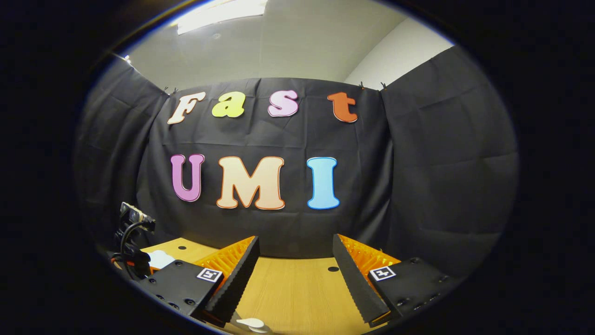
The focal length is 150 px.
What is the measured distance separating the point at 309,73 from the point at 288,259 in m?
2.737

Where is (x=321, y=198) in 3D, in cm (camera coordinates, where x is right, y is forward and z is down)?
(13.1, 76.5, 16.1)

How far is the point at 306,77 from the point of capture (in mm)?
2089

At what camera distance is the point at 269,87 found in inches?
34.47

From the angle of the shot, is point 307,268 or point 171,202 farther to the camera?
point 171,202

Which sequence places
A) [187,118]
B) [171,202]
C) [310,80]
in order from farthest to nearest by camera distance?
[310,80] > [187,118] > [171,202]

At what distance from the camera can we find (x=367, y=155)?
827 millimetres

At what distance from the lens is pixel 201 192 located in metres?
0.705

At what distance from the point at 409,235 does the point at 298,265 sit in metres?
0.662

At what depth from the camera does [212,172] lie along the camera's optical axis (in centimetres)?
72.8

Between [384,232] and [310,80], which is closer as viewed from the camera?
[384,232]

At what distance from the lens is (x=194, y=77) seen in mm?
1663

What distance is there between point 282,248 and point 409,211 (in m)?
0.765

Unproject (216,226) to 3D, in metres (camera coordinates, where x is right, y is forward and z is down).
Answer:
(-0.445, 0.692, 0.350)

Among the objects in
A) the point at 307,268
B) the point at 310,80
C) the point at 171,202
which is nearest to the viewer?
the point at 307,268

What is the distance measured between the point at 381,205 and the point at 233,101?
48.86 inches

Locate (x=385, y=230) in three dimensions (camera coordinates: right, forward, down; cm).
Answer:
(59.1, 79.4, 44.3)

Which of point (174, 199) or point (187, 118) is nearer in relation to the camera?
point (174, 199)

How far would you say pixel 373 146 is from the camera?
83.9 centimetres

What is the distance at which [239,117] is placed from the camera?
808mm

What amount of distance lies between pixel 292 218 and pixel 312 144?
0.476 metres

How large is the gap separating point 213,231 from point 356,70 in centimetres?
270.5

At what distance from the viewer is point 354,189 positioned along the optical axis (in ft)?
2.573
